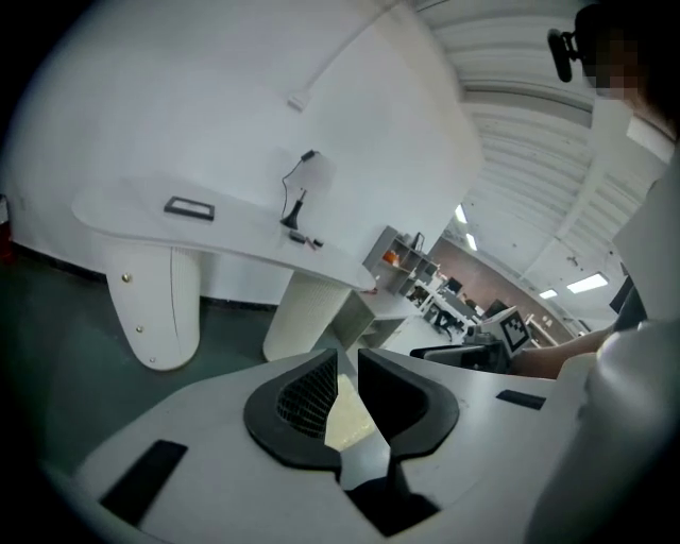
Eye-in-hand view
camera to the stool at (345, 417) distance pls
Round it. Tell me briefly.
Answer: Roughly 44 centimetres.
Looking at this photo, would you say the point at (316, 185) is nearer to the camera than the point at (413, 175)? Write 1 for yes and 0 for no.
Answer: 1
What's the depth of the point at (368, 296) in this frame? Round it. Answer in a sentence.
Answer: I'd say 139 centimetres.
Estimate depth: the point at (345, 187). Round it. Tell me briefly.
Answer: Approximately 93 centimetres.
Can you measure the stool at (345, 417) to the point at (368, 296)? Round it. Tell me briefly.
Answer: 101 centimetres or so.
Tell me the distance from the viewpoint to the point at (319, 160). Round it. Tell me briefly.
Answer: About 60 centimetres.
